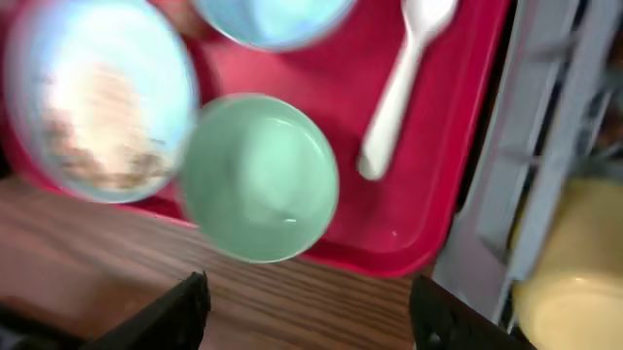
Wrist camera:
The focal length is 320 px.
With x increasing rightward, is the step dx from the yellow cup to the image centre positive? no
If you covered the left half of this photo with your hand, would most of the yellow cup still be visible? yes
